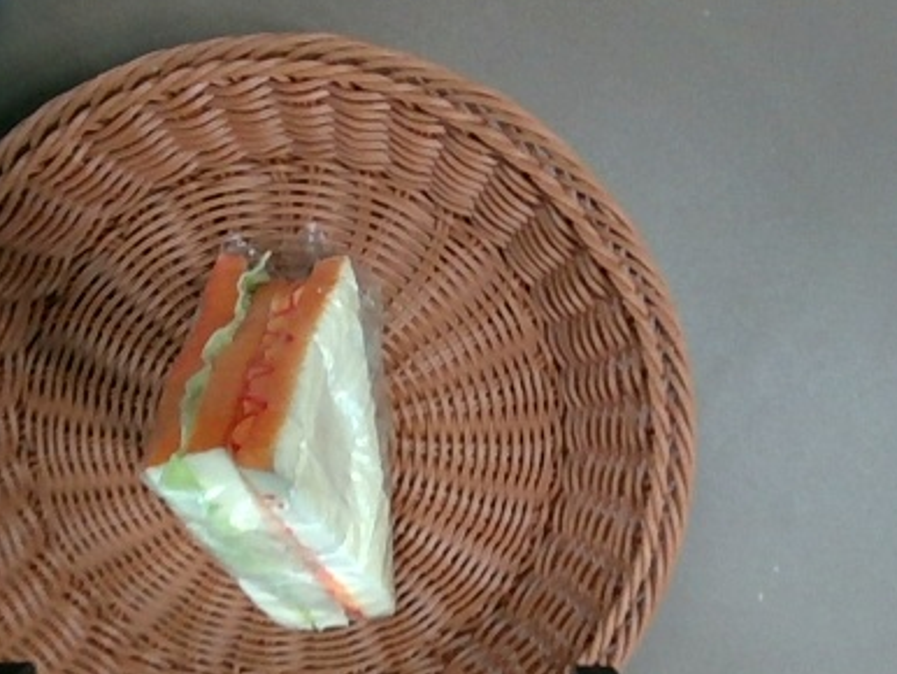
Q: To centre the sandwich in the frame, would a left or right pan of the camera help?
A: left
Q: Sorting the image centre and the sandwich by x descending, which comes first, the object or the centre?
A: the centre
